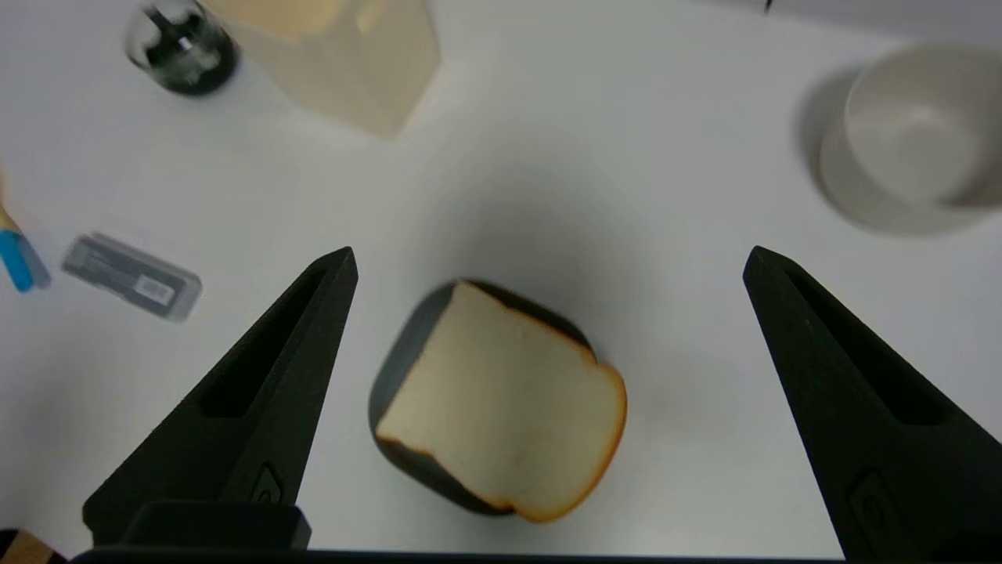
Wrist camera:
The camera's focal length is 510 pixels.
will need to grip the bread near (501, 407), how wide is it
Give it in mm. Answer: Just about 128 mm.
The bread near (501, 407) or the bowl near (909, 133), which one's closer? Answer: The bread is closest.
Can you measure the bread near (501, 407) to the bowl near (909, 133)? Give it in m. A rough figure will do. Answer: Close to 0.33 m.
